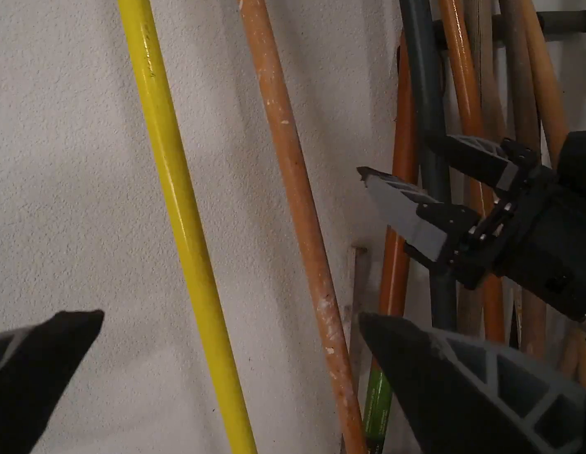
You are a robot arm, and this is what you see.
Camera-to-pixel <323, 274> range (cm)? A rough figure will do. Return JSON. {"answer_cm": 38}
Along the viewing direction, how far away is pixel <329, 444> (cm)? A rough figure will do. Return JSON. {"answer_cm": 66}
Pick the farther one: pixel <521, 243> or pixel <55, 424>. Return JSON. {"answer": "pixel <55, 424>"}
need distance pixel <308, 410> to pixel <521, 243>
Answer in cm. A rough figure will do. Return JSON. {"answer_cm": 47}
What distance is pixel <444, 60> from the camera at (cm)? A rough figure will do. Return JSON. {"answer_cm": 46}
